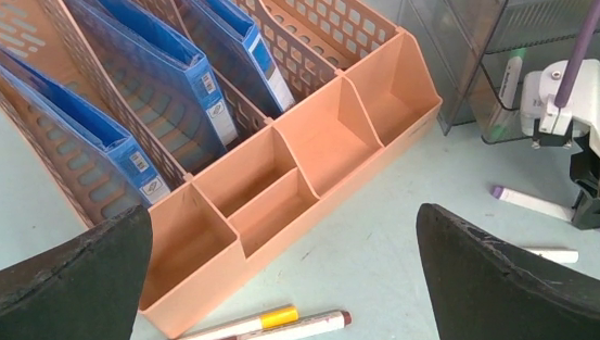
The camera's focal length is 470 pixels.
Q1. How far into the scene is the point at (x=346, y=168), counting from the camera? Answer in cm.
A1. I'd say 43.3cm.

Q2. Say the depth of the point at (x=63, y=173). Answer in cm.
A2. Its depth is about 44.1cm.

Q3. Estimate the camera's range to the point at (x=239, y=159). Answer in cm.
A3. Around 37.6cm.

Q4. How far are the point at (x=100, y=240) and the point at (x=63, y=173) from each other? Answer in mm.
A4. Around 377mm, point to point.

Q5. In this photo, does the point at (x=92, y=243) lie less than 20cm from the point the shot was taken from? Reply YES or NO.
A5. YES

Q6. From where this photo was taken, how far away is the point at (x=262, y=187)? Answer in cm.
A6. Close to 42.6cm.

